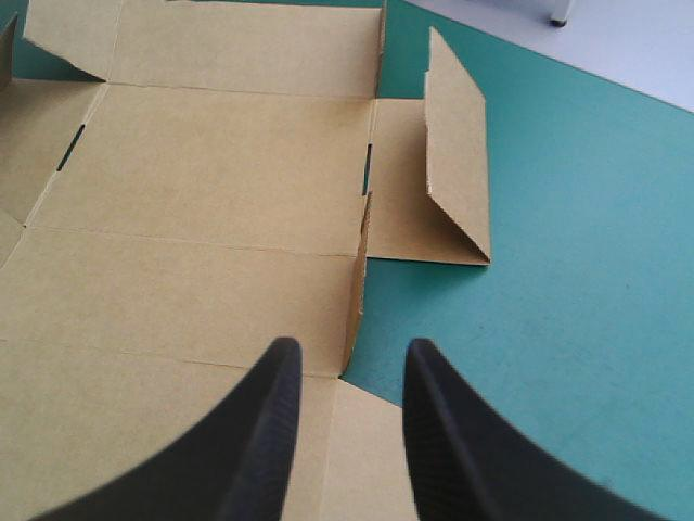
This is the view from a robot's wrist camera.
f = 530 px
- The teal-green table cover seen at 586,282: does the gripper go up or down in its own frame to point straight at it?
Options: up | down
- down
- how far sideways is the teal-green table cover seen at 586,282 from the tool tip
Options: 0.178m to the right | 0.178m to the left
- 0.178m to the right
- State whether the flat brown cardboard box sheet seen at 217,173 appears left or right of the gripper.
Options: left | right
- left
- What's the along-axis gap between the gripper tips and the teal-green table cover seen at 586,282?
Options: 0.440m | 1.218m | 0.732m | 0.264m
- 0.264m
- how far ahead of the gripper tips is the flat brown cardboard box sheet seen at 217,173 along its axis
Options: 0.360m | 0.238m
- 0.360m
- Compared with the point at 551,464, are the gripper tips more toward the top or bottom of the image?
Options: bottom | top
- top
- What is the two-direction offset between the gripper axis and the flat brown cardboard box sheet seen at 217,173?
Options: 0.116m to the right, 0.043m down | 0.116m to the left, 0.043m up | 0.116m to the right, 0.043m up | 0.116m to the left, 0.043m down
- 0.116m to the left, 0.043m down
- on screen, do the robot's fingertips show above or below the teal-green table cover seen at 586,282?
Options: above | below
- below
